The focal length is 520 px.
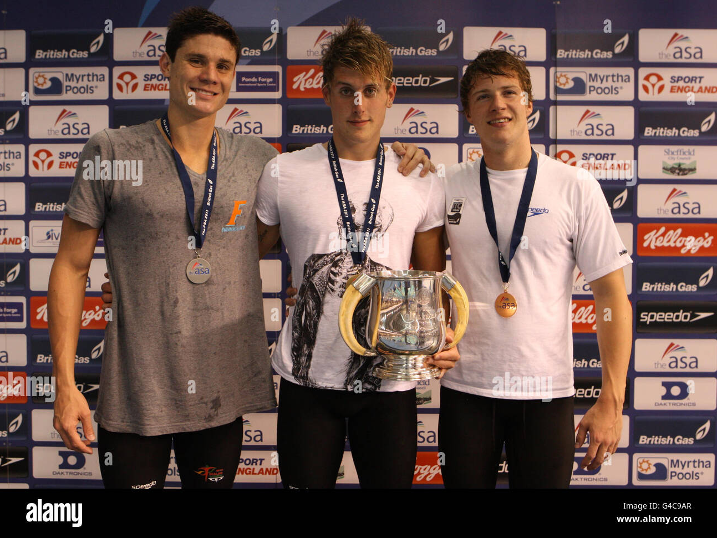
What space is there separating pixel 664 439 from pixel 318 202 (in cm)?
247

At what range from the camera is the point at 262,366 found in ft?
6.27

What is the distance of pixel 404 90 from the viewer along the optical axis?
9.14ft

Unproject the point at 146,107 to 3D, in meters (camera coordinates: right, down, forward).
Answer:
(-1.11, -0.85, 2.71)

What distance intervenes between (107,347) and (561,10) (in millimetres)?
2647

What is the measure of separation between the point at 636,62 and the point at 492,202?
160 cm

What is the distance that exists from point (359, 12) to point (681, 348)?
2521 millimetres

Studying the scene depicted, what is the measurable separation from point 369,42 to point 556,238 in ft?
3.09

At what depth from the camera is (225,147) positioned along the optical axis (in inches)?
73.6

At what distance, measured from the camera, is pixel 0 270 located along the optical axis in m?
2.80

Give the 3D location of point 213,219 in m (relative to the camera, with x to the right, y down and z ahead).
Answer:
(-0.50, -0.17, 1.77)

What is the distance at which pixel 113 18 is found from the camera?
2.61m

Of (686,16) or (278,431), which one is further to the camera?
(686,16)

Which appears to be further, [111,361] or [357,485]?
[357,485]

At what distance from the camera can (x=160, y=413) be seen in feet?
5.65

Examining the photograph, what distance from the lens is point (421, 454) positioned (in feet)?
9.94

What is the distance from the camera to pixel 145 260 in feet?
5.68

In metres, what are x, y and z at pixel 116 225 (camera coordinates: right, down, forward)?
(-0.81, -0.15, 1.73)

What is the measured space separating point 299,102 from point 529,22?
128 cm

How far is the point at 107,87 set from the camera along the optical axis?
267 cm

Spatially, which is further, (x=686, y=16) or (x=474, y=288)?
(x=686, y=16)
